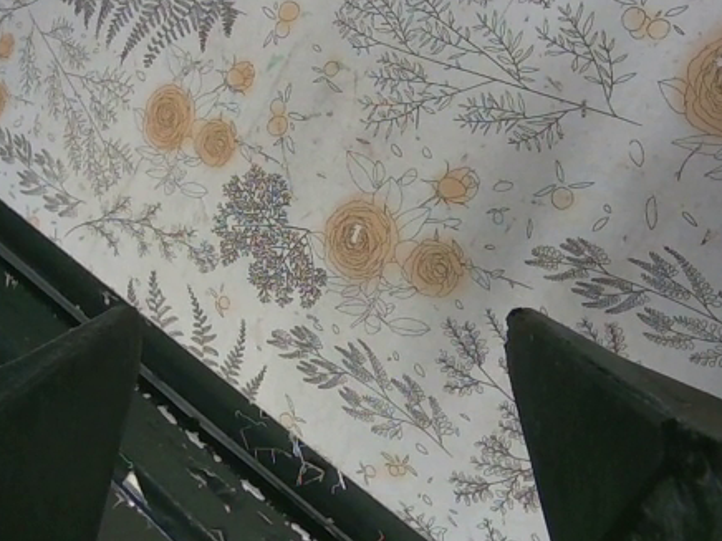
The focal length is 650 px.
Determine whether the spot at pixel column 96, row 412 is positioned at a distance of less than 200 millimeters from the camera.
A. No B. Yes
B
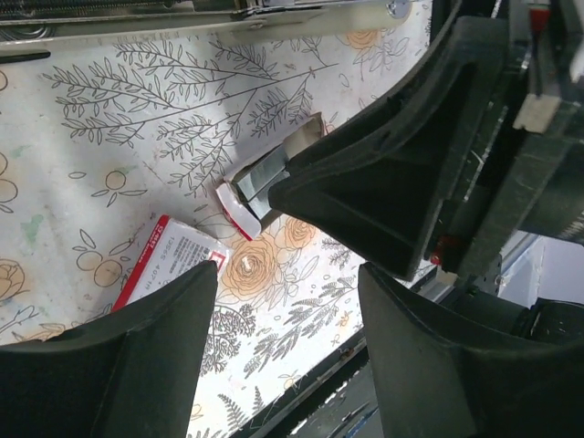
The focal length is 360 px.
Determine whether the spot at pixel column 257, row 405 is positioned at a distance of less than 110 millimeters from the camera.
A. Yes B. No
B
